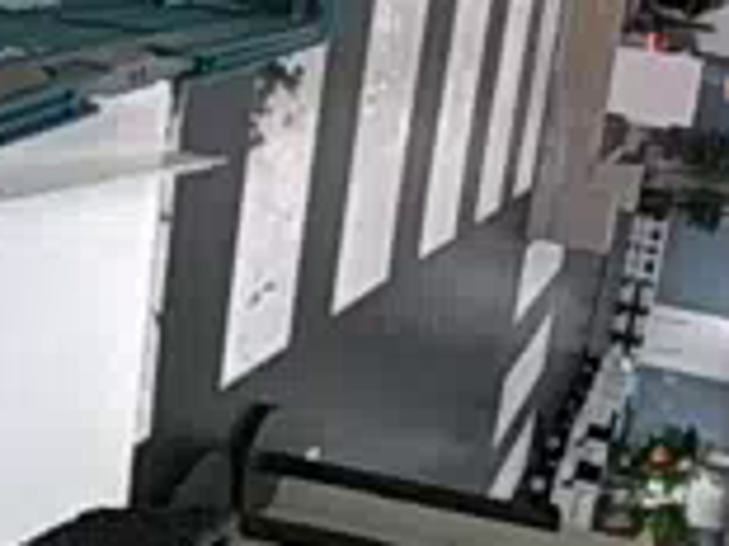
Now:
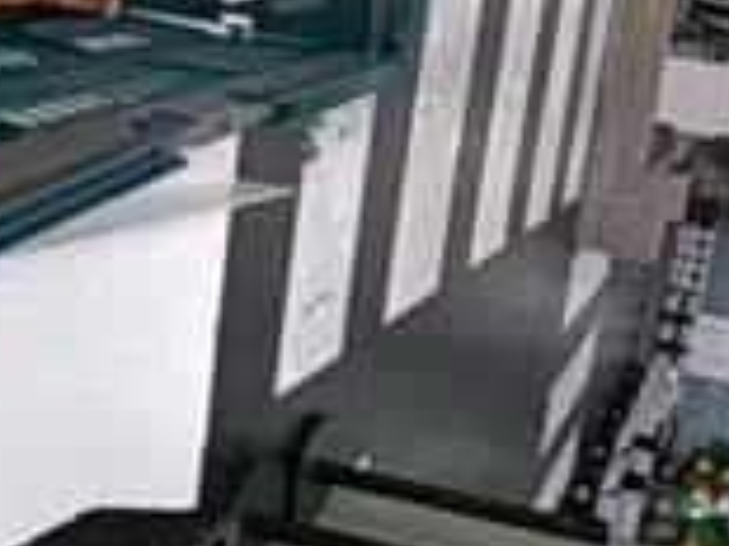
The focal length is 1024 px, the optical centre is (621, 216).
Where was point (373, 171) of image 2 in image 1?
[320, 159]
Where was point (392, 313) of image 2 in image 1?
[341, 303]
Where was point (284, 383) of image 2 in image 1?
[230, 373]
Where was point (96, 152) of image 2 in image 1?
[5, 93]
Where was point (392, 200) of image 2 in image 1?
[340, 188]
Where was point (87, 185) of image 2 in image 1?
out of view
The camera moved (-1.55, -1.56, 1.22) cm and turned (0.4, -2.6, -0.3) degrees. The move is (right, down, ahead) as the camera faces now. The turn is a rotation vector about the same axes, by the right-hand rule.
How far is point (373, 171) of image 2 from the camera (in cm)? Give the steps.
Same point in image 1: (320, 159)
Lens distortion: small
Corrected for the turn = (320, 159) rotated by (-0.4, 2.6, 0.3) degrees = (370, 165)
Disparity in y = 165 − 171 = -6 px, too small to triangulate
Depth ≈ 296.3 cm
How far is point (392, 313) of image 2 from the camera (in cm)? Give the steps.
Same point in image 1: (341, 303)
Lens distortion: small
Corrected for the turn = (341, 303) rotated by (-0.4, 2.6, 0.3) degrees = (390, 308)
Disparity in y = 308 − 313 = -5 px, too small to triangulate
Depth ≈ 340.3 cm
